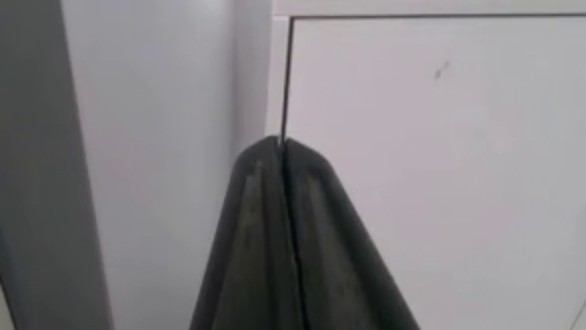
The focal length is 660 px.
What distance is the surface at (89, 189) from the camera at (inches)? Answer in JSON. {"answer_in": 25.2}
Please report the distance between the lens and the surface at (11, 257). [inches] Answer in JSON. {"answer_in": 15.1}
Which is farther away in this picture, the surface at (61, 193) or the surface at (481, 159)? Answer in JSON. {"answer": "surface at (61, 193)"}
how far between the surface at (117, 329) and the surface at (61, 193)
[inches] Answer in JSON. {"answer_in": 13.1}
